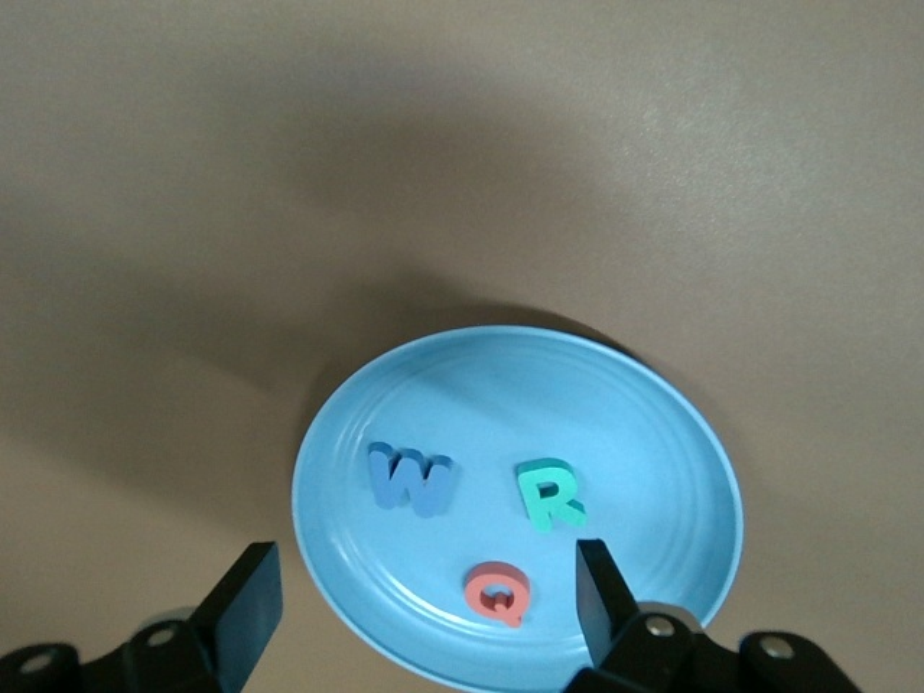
**How far is the fingertip position from the plate at (650, 432)? Roughly is fine.**
12 cm.

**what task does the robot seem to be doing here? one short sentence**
It seems to be picking up or placing toy letters on a plate.

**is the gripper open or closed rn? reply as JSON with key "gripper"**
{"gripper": "open"}

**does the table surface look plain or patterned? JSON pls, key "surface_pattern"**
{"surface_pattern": "plain"}

